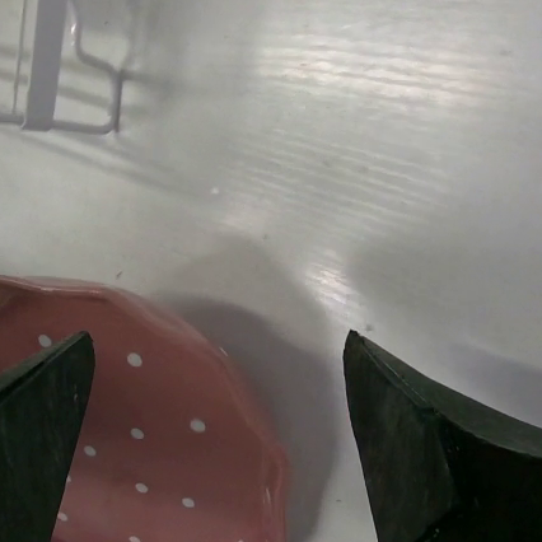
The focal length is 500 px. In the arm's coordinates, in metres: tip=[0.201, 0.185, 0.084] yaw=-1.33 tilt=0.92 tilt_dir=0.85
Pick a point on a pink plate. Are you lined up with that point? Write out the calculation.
Pink plate: pixel (174, 498)
Spot straight below the gripper: (332, 302)
Offset right in the image ≈ -0.071 m
Offset up in the image ≈ -0.105 m
Image right, in the arm's axes = (cos(yaw), sin(yaw)) = (cos(-1.33), sin(-1.33)) = (0.238, -0.971)
Image up, in the arm's axes = (-sin(yaw), cos(yaw)) = (0.971, 0.238)
Move = offset right · image right + offset up · image up = -0.071 · (0.238, -0.971) + (-0.105) · (0.971, 0.238) = (-0.119, 0.044) m
Target = tip + move = (0.201, 0.185) + (-0.119, 0.044) = (0.082, 0.229) m
Length of the move = √((-0.119)² + 0.044²) = 0.127 m
Lined up (within 0.02 m)? 0.127 ≥ 0.02, so no
